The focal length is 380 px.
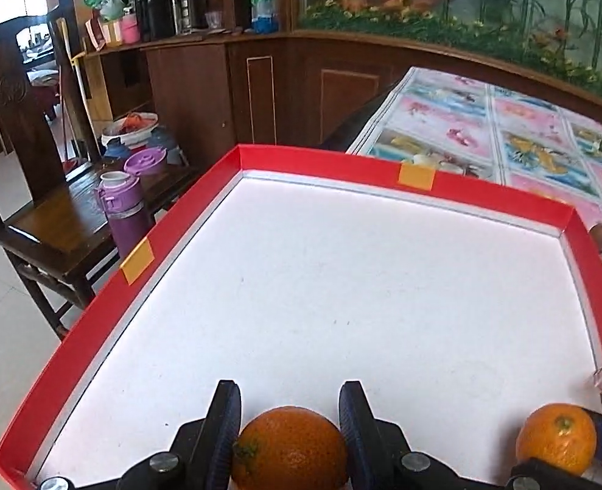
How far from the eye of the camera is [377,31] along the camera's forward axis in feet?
4.03

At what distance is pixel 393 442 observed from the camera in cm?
8.2

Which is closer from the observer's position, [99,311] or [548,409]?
[548,409]

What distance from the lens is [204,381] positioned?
0.15 metres

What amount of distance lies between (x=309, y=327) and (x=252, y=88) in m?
1.43

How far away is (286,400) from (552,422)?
10.4 centimetres

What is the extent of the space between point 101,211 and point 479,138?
0.74 m

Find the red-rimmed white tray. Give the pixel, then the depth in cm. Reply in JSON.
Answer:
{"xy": [99, 320], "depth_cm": 15.6}

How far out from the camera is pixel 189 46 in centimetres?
129.8

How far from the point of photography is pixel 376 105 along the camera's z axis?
0.46 metres

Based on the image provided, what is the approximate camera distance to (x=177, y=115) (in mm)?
1545

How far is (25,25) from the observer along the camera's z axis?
637 mm

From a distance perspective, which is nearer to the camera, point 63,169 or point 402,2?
point 63,169

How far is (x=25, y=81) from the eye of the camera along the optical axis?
0.70 metres

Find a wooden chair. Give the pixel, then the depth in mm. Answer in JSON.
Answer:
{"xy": [63, 223], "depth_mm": 727}

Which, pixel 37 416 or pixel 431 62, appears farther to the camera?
pixel 431 62

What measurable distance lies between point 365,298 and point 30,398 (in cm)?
16.4

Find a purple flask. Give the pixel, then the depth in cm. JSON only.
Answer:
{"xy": [123, 208], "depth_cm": 46.1}

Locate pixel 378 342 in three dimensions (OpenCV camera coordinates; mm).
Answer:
(36, 44, 166)

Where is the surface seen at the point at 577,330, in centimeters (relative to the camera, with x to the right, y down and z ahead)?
(16.1, 4.3, 17.0)
